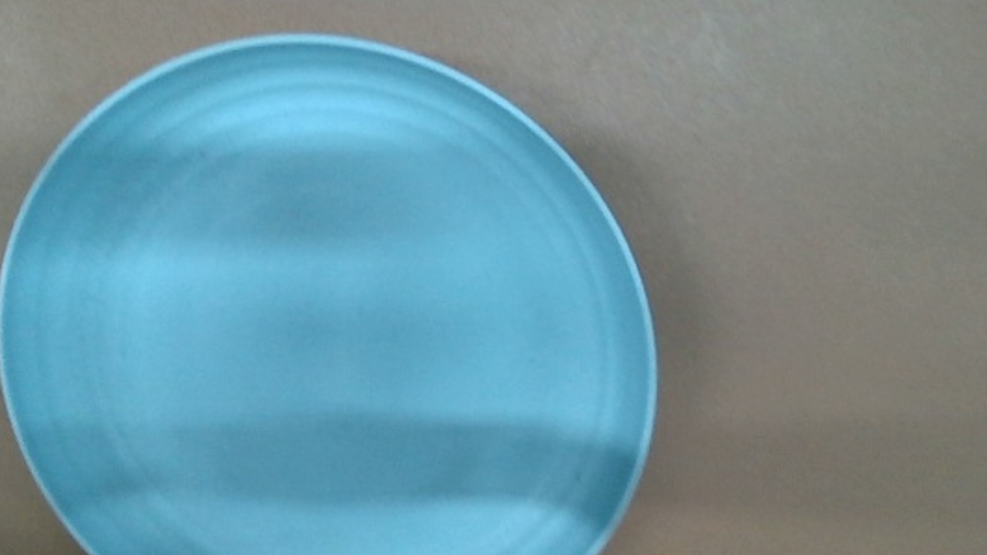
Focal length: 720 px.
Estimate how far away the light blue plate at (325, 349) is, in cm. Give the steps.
Real span ≈ 19.9 cm
Edge pixels: (47, 165), (607, 539)
Apparent span = √((607 - 47)² + (539 - 165)²) = 673 px
Depth = focal length × real span / apparent span = 720 × 19.9 / 673 = 21.3 cm
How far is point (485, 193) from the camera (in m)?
0.22
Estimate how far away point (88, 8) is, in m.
0.21
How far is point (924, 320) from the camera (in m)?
0.22
